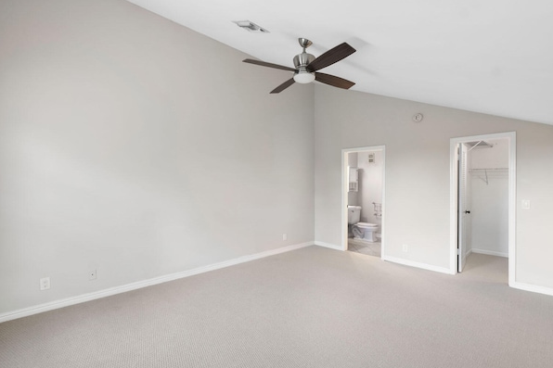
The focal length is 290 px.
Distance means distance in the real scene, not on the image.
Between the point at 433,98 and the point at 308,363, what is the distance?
3324 mm

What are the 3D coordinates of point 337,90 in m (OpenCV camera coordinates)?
(1.14, -1.76, 5.46)

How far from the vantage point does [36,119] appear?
298 centimetres

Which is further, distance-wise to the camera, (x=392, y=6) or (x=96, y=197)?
(x=96, y=197)

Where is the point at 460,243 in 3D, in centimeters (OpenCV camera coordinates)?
(269, 86, 426)

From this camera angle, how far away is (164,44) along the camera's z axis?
3870 mm

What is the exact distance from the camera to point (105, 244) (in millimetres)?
3442

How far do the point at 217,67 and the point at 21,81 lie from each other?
2345mm

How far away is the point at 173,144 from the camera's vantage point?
3961mm

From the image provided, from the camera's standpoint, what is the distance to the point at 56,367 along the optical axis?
2191mm

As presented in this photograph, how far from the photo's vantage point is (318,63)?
261 centimetres

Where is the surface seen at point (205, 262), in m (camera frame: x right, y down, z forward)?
(-1.04, 1.16, 4.33)

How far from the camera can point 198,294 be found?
353cm

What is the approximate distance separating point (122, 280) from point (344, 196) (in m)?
3.79

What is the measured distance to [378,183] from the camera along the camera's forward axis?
6.90 m

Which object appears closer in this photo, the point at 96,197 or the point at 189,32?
the point at 96,197

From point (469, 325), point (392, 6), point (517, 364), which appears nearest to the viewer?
point (392, 6)

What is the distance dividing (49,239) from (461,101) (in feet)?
15.6

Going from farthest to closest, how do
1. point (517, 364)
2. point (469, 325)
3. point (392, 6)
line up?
point (469, 325), point (517, 364), point (392, 6)

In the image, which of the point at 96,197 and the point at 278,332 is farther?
the point at 96,197

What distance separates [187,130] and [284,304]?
2.62 metres

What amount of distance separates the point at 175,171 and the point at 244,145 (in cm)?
123

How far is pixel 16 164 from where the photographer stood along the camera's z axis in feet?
9.47
